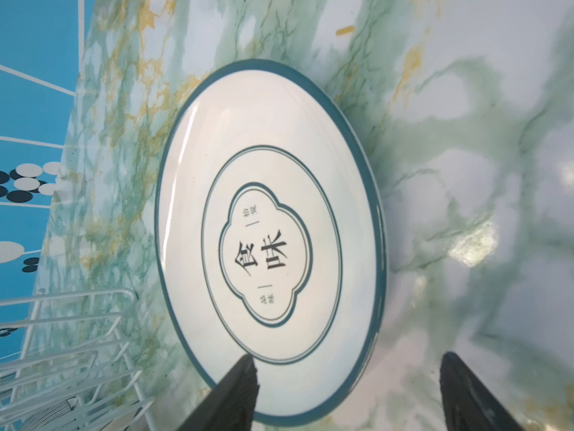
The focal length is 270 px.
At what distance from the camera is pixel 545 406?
0.254 feet

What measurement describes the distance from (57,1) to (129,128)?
0.183 meters

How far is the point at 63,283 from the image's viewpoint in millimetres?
465

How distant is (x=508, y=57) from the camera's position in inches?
3.12

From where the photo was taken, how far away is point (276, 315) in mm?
158

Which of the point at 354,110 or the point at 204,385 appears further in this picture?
the point at 354,110

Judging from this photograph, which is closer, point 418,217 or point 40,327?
point 418,217

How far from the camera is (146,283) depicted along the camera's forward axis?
28.6 cm

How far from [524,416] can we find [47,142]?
580 mm

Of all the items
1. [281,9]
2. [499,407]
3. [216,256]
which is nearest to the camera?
[499,407]

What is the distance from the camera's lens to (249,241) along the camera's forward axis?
6.68 inches

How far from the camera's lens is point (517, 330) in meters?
0.082

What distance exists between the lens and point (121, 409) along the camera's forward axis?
321mm

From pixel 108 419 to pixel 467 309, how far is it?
346 mm

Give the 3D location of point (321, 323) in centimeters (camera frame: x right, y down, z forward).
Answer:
(1.8, 5.0, 13.3)

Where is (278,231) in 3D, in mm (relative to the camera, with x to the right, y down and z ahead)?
(-2, 8, 152)

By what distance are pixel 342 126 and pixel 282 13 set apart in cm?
8.8

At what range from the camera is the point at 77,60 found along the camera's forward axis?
15.71 inches

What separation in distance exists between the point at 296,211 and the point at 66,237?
1.375 ft

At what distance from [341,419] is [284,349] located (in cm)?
4.4

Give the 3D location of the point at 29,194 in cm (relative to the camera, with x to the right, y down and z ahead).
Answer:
(-37.6, -3.1, 51.0)

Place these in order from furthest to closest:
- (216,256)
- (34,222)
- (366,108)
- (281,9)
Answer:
1. (34,222)
2. (216,256)
3. (281,9)
4. (366,108)

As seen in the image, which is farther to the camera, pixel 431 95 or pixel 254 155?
pixel 254 155
